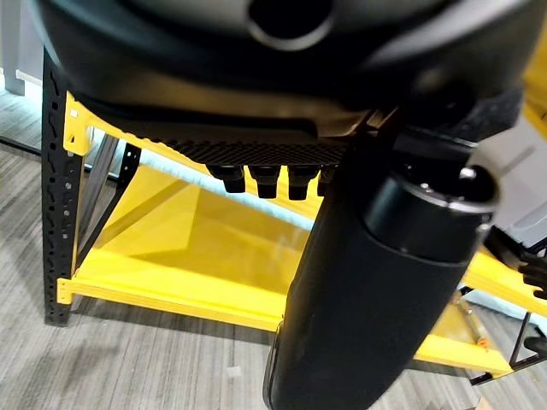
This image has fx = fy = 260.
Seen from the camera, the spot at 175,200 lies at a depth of 81.0 centimeters.
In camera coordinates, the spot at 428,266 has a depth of 6.3 centimeters.
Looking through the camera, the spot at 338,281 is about 7.3 centimeters away.
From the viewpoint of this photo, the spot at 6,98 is 92.4 centimeters away.
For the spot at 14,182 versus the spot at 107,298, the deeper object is the spot at 14,182.
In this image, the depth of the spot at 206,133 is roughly 6.5 centimeters.
